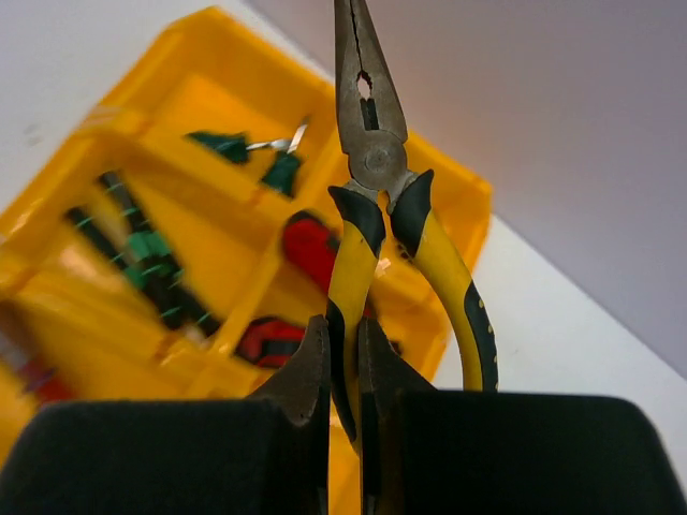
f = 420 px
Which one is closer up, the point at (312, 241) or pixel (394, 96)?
pixel (394, 96)
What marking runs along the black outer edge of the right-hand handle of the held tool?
A row of small dots runs along it.
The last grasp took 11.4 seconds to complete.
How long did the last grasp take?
11.4 seconds
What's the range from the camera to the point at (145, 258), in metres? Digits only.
0.314
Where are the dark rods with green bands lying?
They are lying in a compartment of the yellow tray.
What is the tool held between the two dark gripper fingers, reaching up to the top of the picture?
It is a pair of long-nose pliers.
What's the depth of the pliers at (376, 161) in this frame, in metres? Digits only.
0.132
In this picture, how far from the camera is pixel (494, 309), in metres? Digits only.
0.441
